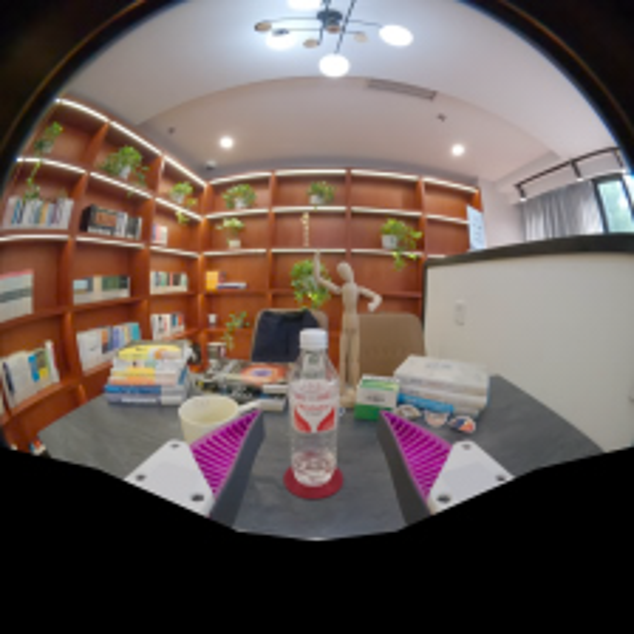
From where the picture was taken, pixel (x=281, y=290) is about 249 cm away.
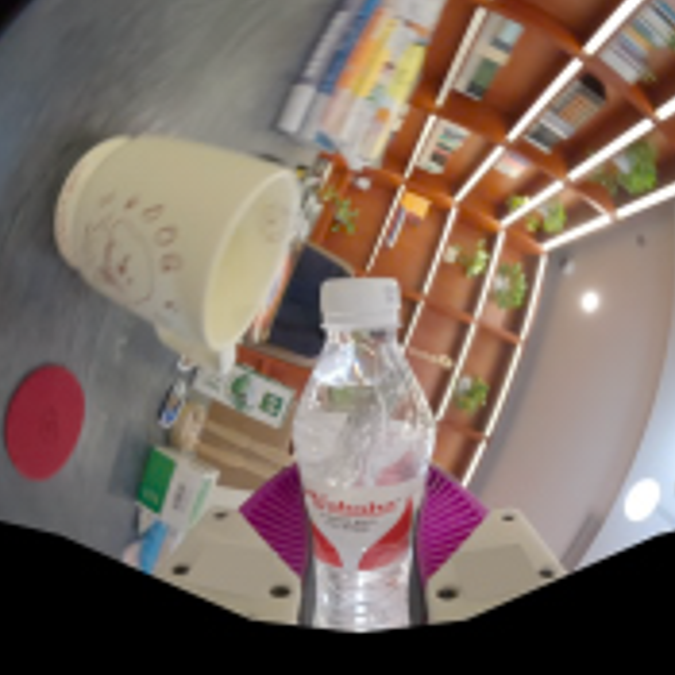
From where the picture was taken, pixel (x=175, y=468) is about 33 cm away.
